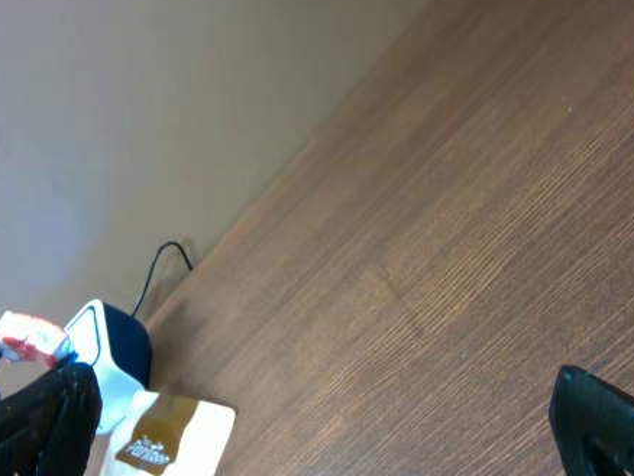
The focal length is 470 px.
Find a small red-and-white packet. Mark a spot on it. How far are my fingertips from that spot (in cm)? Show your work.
Where the fingertips would meet: at (324, 386), depth ≈ 9.5 cm
Small red-and-white packet: at (32, 339), depth ≈ 44.6 cm
Forward = object depth - fingertip depth = 44.6 - 9.5 = 35.1 cm
Right of the fingertips ≈ -28.0 cm
Down from the fingertips ≈ 8.5 cm
Distance = sqrt(forward^2 + right^2 + down^2) = sqrt(35.1^2 + (-28.0)^2 + 8.5^2) = 45.7 cm
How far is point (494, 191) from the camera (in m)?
0.318
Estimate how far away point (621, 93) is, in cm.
29.0
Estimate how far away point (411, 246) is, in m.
0.345
